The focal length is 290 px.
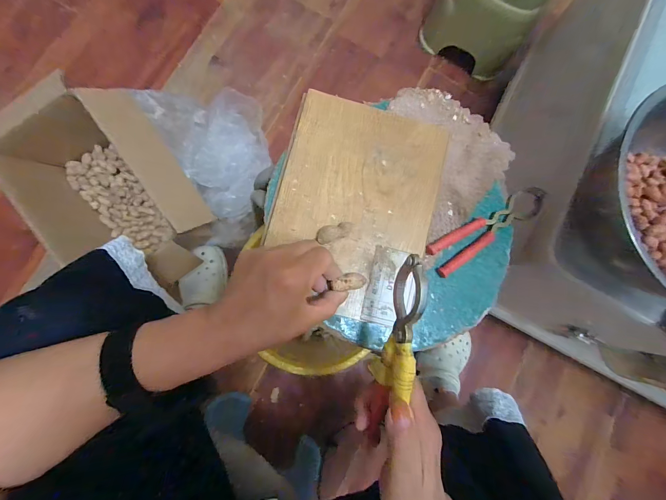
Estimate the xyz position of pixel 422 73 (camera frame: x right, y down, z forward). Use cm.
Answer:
(26.1, -51.6, 86.0)

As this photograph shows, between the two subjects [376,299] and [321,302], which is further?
[376,299]

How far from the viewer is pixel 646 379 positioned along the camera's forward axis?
0.636 meters

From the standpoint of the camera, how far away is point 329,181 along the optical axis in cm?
31.3

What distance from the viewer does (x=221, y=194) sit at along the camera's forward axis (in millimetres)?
627

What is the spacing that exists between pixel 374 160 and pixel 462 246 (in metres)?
0.137

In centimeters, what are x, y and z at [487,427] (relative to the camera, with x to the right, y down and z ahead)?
(23.5, 26.9, 44.6)

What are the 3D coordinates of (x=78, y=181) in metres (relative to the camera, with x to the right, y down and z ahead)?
(-0.525, -0.141, 0.605)

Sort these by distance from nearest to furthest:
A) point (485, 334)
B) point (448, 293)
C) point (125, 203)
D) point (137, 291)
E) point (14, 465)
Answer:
point (14, 465) < point (448, 293) < point (137, 291) < point (125, 203) < point (485, 334)

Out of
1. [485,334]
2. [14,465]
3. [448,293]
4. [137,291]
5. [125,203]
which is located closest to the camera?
[14,465]

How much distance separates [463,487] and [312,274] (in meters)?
0.456

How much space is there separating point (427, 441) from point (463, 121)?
0.332 meters

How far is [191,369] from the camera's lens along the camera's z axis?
0.226 m

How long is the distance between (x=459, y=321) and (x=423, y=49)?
876 mm

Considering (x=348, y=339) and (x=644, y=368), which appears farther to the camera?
(x=644, y=368)

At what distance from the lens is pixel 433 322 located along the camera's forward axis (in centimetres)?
31.6

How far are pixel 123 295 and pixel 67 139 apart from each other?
45.7 centimetres

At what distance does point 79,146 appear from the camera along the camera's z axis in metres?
0.629

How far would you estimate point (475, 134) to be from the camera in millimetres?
346

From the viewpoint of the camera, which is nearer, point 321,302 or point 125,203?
point 321,302

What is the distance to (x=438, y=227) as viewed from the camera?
329 mm

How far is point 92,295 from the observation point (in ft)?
1.139

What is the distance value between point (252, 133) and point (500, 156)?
1.958 ft
